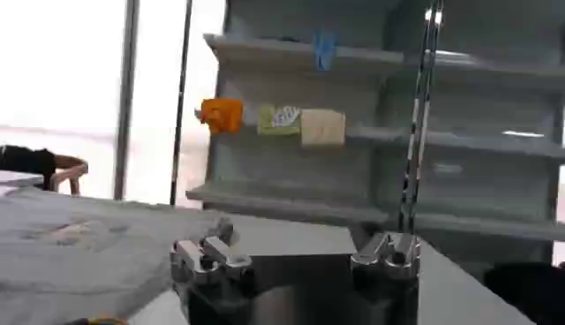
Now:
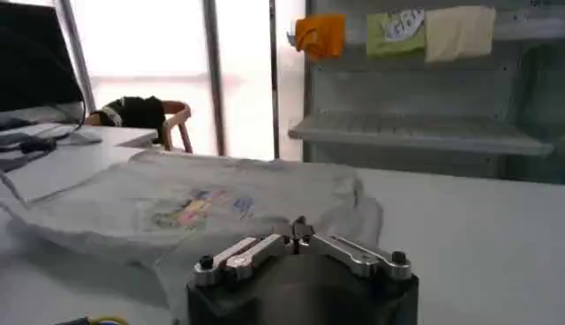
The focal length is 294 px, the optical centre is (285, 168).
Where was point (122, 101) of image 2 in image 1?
[2, 148]
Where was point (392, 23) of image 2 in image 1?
[277, 113]
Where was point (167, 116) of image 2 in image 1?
[58, 170]
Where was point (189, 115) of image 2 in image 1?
[85, 171]
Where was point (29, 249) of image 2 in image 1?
out of view
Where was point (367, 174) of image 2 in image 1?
[237, 218]
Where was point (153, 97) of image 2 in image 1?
[45, 150]
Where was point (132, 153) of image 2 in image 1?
[7, 189]
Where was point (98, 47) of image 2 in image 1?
out of view
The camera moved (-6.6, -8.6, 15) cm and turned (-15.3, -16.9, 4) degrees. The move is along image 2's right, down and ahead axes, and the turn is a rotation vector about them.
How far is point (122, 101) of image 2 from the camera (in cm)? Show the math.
Same point in image 1: (2, 148)
Lens distortion: small
With the camera's turn undone = (2, 148) rotated by (15.3, 16.9, -4) degrees = (125, 92)
Parallax in y = 92 - 101 = -9 px, too small to triangulate
Estimated depth ≈ 184.4 cm
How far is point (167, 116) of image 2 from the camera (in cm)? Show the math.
Same point in image 1: (58, 170)
Lens distortion: small
With the camera's turn undone = (58, 170) rotated by (15.3, 16.9, -4) degrees = (168, 107)
Parallax in y = 107 - 116 = -9 px, too small to triangulate
Estimated depth ≈ 202.0 cm
